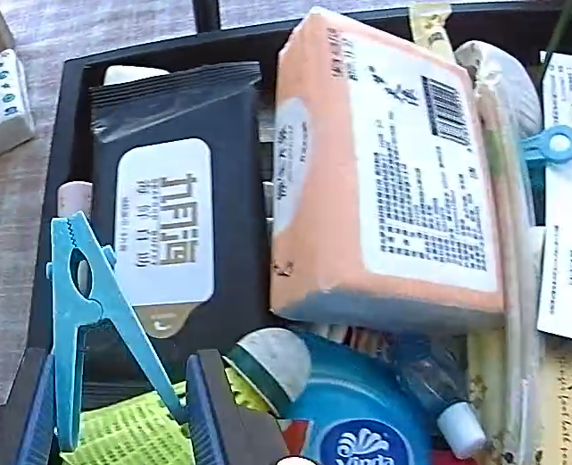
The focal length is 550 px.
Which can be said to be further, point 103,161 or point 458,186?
point 103,161

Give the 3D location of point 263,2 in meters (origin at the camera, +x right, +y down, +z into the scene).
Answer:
(-0.009, -0.161, 0.370)

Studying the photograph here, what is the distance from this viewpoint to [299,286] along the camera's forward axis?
0.18 metres

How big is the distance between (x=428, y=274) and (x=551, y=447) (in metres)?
0.08

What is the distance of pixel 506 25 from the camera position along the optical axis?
293 millimetres

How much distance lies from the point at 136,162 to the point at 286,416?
119 millimetres

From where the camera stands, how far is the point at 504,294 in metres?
0.20

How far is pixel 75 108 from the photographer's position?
28.0cm

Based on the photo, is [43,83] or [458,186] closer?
[458,186]

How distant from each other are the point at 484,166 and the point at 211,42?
16.3cm

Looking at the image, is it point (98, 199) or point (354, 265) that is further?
point (98, 199)

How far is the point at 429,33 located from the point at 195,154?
145 millimetres

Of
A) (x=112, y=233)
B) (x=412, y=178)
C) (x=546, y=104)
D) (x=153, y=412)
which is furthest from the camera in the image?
(x=546, y=104)

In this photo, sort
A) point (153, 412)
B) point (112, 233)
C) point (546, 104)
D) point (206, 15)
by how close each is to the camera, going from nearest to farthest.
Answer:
point (153, 412), point (112, 233), point (546, 104), point (206, 15)

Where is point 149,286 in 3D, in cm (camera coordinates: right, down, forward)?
(-5.1, 2.0, 20.3)

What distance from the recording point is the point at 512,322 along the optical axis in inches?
7.48

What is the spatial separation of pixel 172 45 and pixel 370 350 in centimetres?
19.3

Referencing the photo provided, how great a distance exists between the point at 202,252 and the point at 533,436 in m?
0.14

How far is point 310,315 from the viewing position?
0.606 ft

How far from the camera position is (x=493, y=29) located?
0.29m

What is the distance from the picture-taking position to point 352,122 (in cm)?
18.6

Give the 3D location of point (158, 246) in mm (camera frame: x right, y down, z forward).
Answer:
(-49, 6, 208)

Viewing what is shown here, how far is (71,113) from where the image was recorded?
0.912 ft
